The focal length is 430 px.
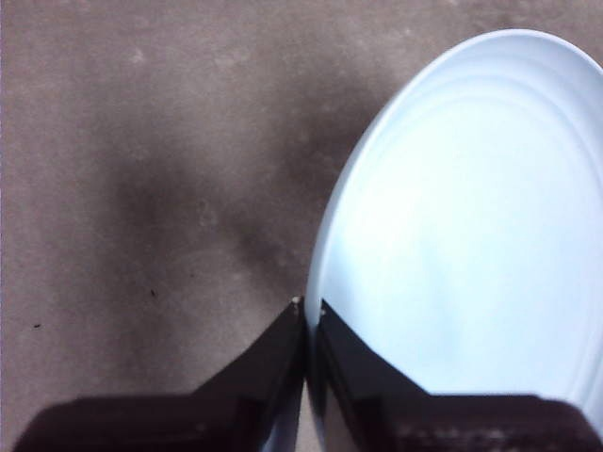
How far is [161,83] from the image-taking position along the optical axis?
354mm

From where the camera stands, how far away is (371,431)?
0.203ft

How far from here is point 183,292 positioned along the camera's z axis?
305 millimetres

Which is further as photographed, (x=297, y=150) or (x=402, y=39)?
(x=402, y=39)

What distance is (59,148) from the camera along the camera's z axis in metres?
0.320

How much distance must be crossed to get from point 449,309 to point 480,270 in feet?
0.073

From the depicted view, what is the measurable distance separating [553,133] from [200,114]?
260 mm

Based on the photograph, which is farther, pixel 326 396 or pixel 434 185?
pixel 434 185

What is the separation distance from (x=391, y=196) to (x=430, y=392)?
7.7cm

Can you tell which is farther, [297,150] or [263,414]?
[297,150]

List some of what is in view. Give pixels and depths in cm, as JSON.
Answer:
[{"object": "plate", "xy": [471, 235], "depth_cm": 18.0}]

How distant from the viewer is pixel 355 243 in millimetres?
152

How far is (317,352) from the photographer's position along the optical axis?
0.108 m

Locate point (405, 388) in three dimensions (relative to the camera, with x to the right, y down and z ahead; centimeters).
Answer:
(1.8, 3.0, 8.1)

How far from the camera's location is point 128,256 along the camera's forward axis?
305mm

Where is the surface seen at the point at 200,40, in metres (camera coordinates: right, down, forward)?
(-0.095, -0.162, 0.375)

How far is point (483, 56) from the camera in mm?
161

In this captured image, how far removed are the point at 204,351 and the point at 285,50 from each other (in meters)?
0.269
